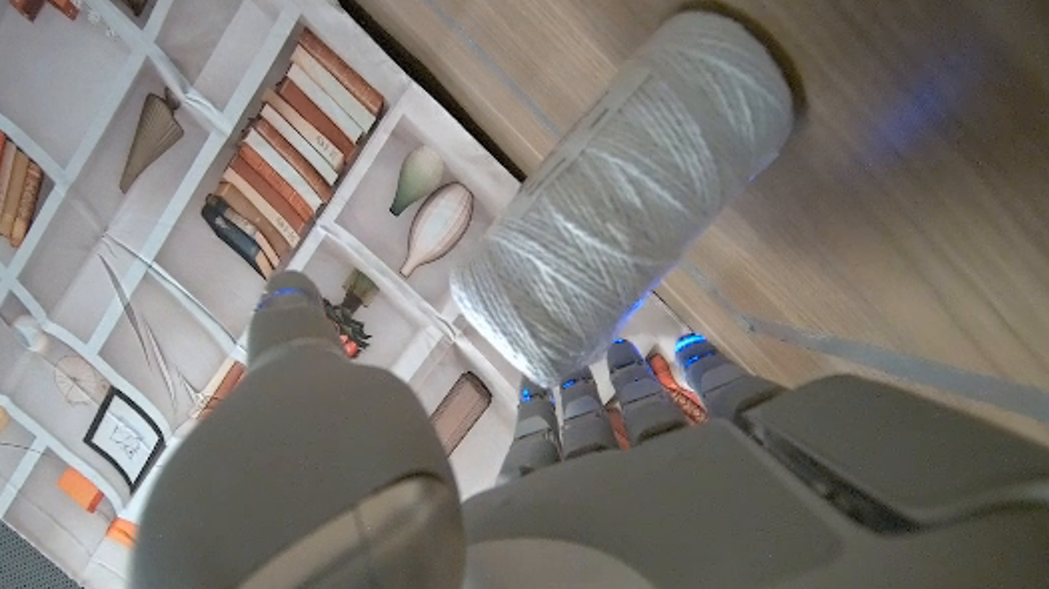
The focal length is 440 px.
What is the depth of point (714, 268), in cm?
28.1
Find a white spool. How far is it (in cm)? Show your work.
Location: (682, 130)
Endpoints: (564, 140), (686, 246)
Apparent size = sqrt((686 - 564)^2 + (246 - 140)^2) = 162 px
Actual size: about 4.6 cm
Depth = focal length * actual size / apparent size = 440 * 4.6 / 162 = 12.5 cm
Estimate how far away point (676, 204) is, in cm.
12.2
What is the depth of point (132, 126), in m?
0.569
